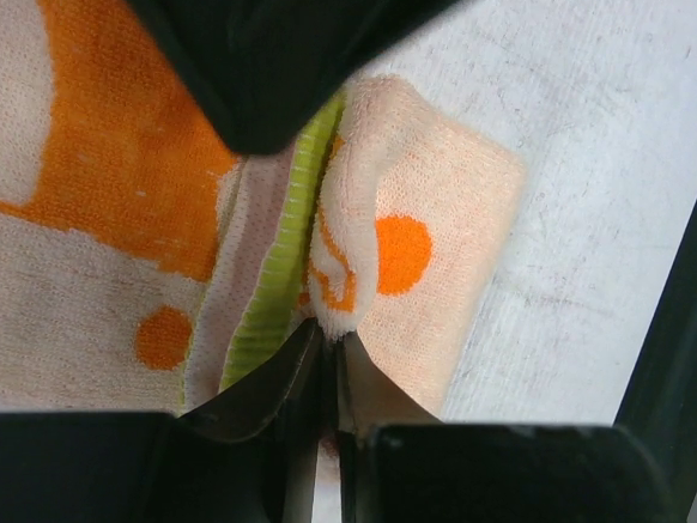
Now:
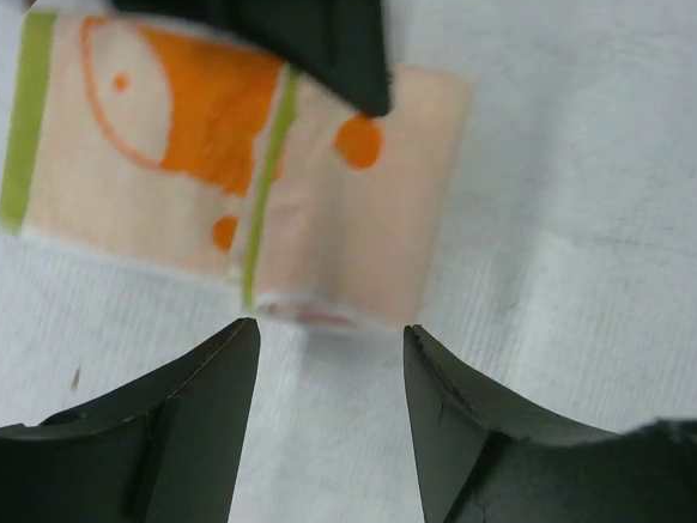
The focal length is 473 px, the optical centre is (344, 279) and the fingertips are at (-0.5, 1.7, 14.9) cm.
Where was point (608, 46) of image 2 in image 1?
[586, 90]
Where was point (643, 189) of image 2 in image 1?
[583, 249]
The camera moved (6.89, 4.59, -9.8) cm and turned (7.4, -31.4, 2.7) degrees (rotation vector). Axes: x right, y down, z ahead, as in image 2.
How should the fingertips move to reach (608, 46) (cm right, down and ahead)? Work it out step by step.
Same point in image 1: (586, 90)
Lens distortion: small
Corrected for the turn = (586, 90) rotated by (-7.4, 31.4, -2.7) degrees = (1055, 36)
Disparity in x = 1055 - 608 = 447 px
Pixels from centre = 1055 - 344 = 711 px
Depth = (focal length * move right - pixels from centre * move ahead) / disparity = (473 * 6.89 - 711 * (-9.8)) / 447 = (3258.97 - (-6967.8)) / 447 = 10226.77 / 447 = 22.9 cm
Right of the camera ≈ 13.0 cm
Down from the camera ≈ -11.4 cm
Offset = (right, down, depth) - fingertips = (13.0, -11.4, 22.9) - (-0.5, 1.7, 14.9) = (13.5, -13.1, 8.0) cm
Between the fingers? no
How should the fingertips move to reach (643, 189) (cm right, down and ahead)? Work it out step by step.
Same point in image 1: (583, 249)
Lens distortion: small
Corrected for the turn = (583, 249) rotated by (-7.4, 31.4, -2.7) degrees = (1103, 285)
Disparity in x = 1103 - 643 = 460 px
Pixels from centre = 1103 - 344 = 759 px
Depth = (focal length * move right - pixels from centre * move ahead) / disparity = (473 * 6.89 - 759 * (-9.8)) / 460 = (3258.97 - (-7438.2)) / 460 = 10697.17 / 460 = 23.3 cm
Right of the camera ≈ 14.9 cm
Down from the camera ≈ -4.5 cm
Offset = (right, down, depth) - fingertips = (14.9, -4.5, 23.3) - (-0.5, 1.7, 14.9) = (15.4, -6.2, 8.4) cm
Between the fingers? no
